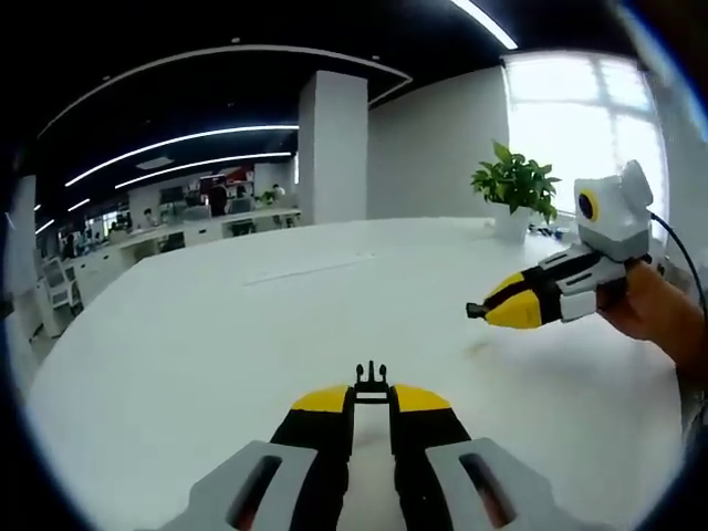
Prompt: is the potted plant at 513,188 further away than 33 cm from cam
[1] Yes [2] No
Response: [1]

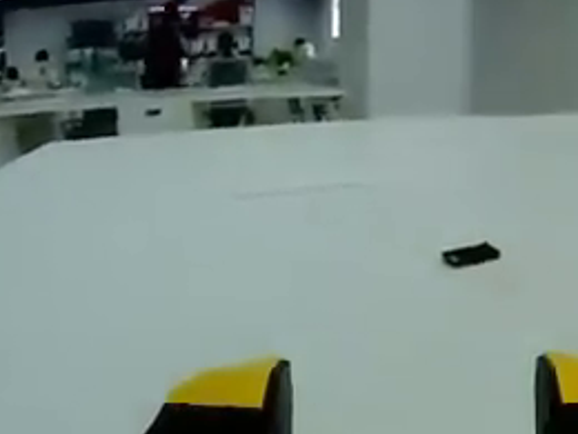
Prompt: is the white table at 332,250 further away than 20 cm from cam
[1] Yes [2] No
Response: [1]

